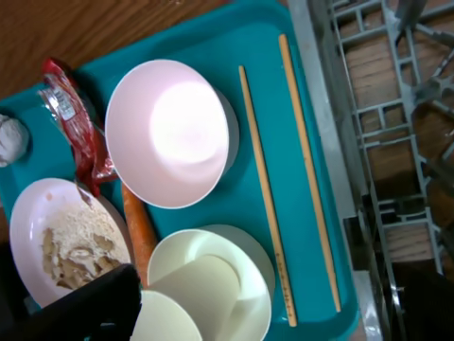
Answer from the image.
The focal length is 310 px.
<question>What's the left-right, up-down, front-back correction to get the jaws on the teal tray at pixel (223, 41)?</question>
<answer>4.4 cm left / 6.2 cm up / 21.4 cm forward</answer>
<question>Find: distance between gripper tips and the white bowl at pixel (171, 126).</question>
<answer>~23.2 cm</answer>
